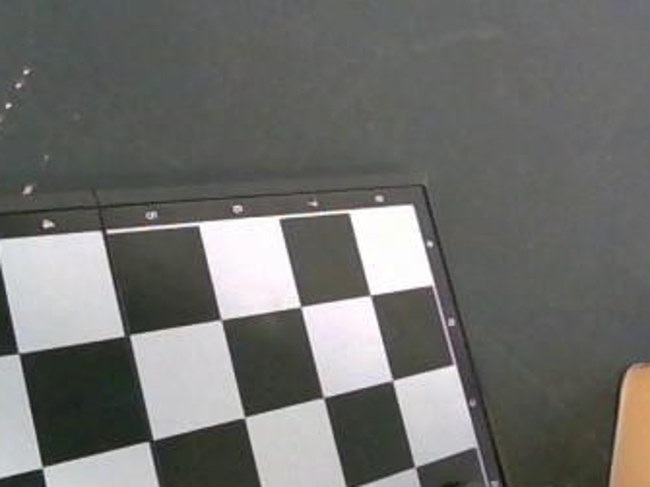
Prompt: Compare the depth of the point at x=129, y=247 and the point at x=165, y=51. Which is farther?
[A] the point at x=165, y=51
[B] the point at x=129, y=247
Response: [A]

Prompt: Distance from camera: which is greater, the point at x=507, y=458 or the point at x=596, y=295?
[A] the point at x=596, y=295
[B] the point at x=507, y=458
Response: [A]

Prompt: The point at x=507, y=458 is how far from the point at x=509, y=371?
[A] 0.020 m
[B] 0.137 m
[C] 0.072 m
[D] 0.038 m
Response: [D]

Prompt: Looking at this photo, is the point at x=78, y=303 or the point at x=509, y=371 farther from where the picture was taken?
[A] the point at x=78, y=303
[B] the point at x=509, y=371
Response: [B]

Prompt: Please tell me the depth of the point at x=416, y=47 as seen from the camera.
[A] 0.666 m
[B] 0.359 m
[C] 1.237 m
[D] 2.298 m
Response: [B]

